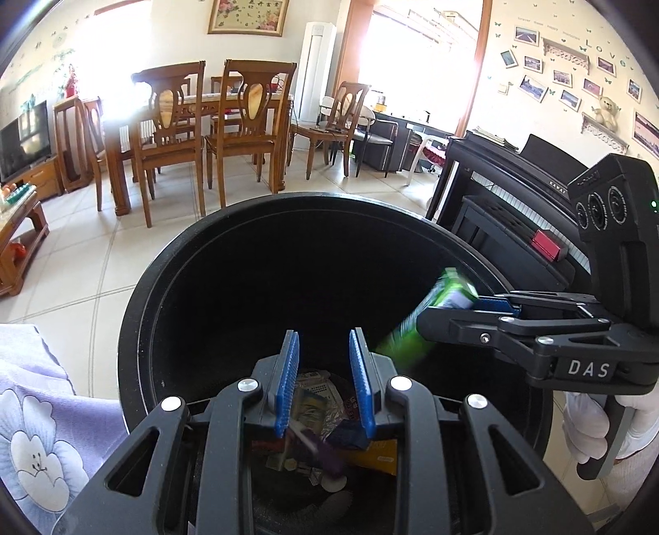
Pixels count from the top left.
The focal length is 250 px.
**Find the distance between the black bin located at 136,296 and the spot at pixel 131,362. In centimetres, please.**
4.6 centimetres

**Find the distance between the spot at pixel 130,245 and the spot at pixel 247,137. In centimetres, please.**
99.4 centimetres

**Find the distance between the spot at pixel 427,194 and the spot at pixel 200,118. In centimetres, please.**
235.4 centimetres

**Find the distance between the spot at pixel 116,240 and the spot at pixel 466,115. In centimetres, please.**
261.9 centimetres

